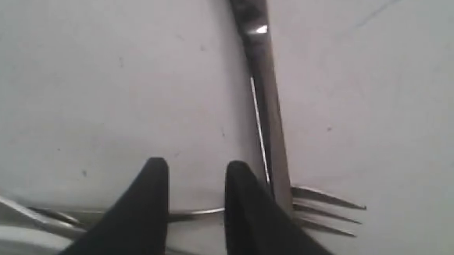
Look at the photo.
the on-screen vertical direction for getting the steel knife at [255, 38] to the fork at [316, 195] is down
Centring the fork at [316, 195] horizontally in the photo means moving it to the left.
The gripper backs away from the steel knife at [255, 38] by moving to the left.
